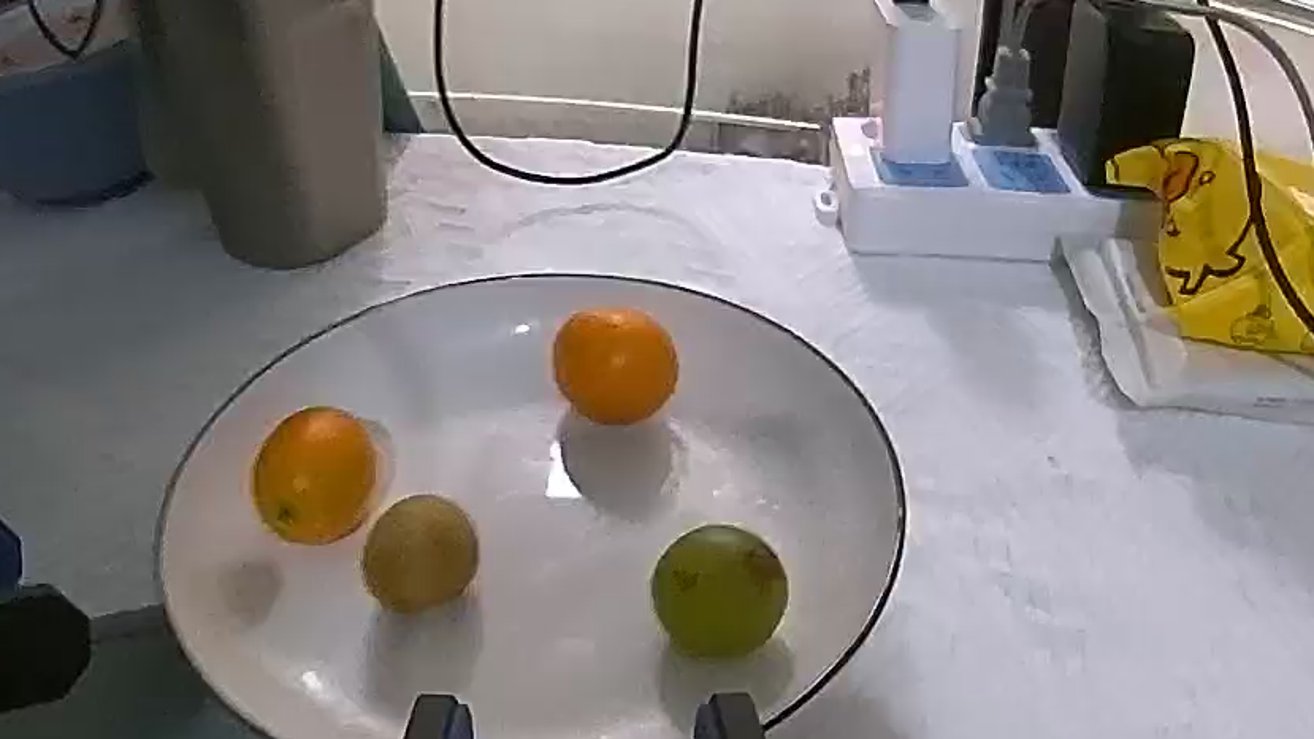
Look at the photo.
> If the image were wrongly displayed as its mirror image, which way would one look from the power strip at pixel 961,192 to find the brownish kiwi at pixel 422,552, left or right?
right
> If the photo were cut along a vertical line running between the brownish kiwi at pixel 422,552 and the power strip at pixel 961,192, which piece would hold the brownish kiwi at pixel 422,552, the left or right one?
left
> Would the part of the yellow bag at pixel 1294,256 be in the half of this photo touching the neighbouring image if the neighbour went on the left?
no
